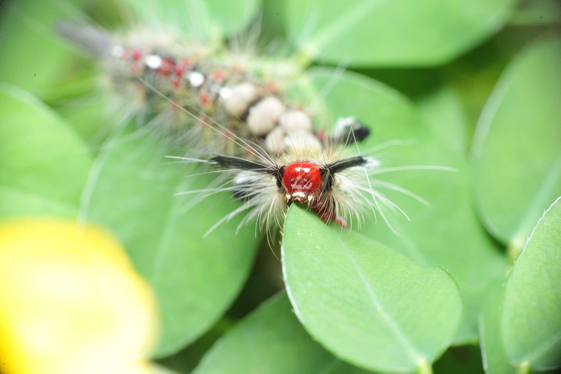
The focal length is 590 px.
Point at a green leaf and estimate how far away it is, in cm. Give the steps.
Position in the image: (438, 189)
Endpoints: (349, 72), (474, 341)
Size in the image = √((474 - 349)² + (341 - 72)²) = 297 px
Physical size ≈ 2.4 cm
Distance from the camera = focal length × physical size / size in the image = 590 × 2.4 / 297 = 4.8 cm
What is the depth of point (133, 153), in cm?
5.4
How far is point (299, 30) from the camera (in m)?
0.059
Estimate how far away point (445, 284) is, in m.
0.036
